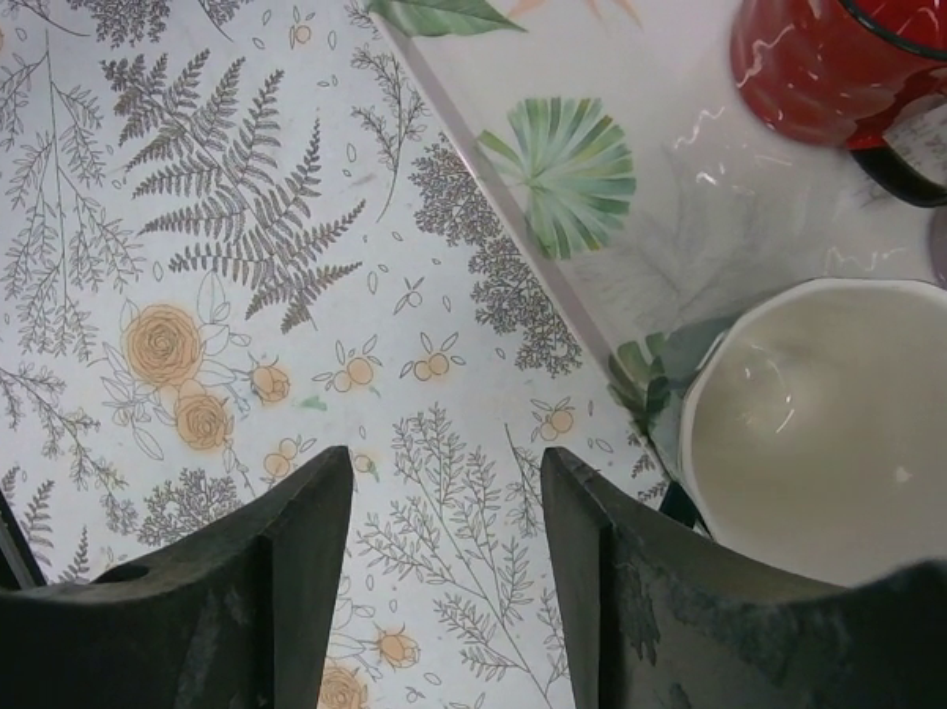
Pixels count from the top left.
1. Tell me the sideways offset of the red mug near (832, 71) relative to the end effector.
Looks like 126 mm to the right.
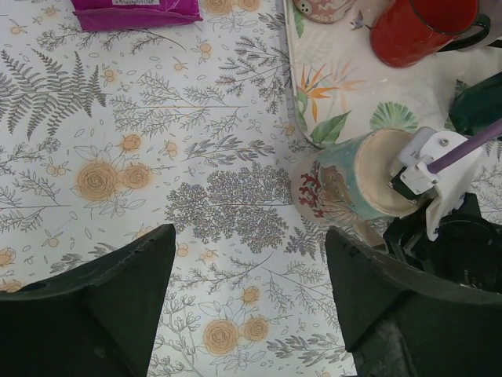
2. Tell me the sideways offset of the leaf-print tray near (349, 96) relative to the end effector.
Looks like 127 mm to the right.
